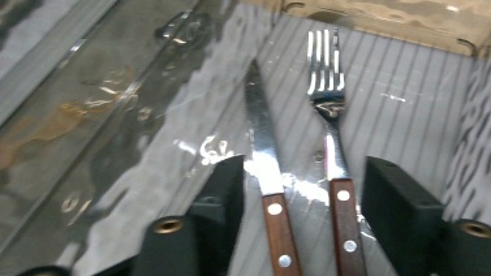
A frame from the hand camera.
> Which is nearer to the camera, would you say: the handle seen at (x=287, y=268) or the fork?
the handle
> camera to the blade seen at (x=261, y=136) distance pls
I need it in centimetres.
18.3 cm
> I'm curious how wide the blade seen at (x=261, y=136) is. I need it in centimetres.
1.4 cm
